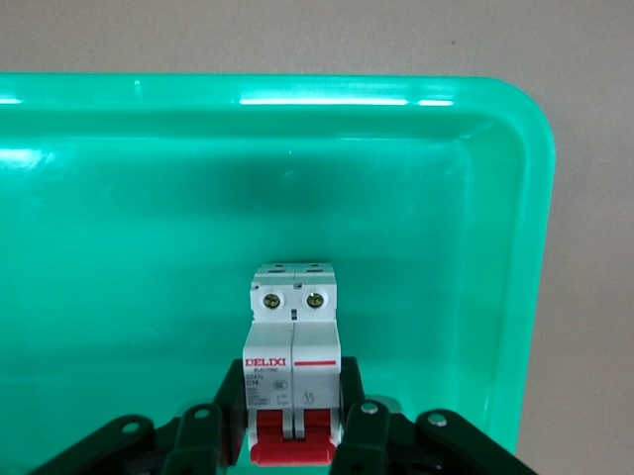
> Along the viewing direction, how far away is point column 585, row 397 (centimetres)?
22.3 cm
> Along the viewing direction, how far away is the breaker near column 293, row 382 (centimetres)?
14.2 cm
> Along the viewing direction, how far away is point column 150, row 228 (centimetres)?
19.7 cm
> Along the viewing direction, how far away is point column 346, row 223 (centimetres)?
19.9 cm
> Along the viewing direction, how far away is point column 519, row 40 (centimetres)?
18.0 cm
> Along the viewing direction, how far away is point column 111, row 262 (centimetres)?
20.0 cm
